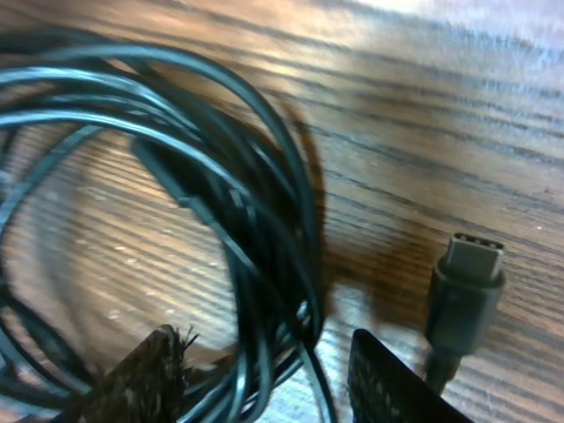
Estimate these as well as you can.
### How far should you strafe to line up with the small plug at (468, 282), in millimeters?
35 millimeters to the right.

